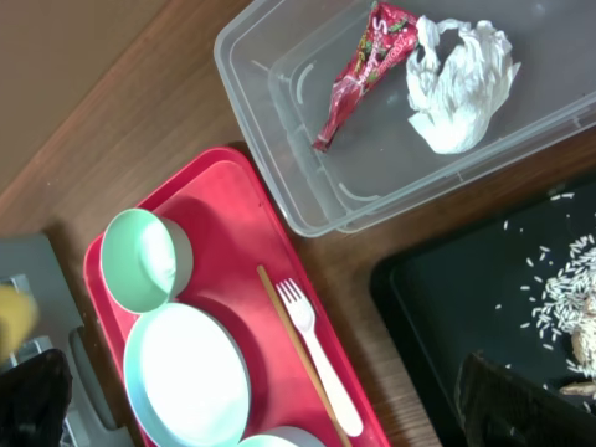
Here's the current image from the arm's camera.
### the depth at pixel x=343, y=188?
That's 385 millimeters.

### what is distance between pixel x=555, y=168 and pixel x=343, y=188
~165 millimeters

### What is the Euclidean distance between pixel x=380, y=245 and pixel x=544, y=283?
Roughly 127 millimeters.

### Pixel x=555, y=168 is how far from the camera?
Roughly 319 millimeters from the viewpoint.

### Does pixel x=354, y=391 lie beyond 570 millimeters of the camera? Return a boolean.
False

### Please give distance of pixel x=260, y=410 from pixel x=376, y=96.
Looks like 341 millimeters.

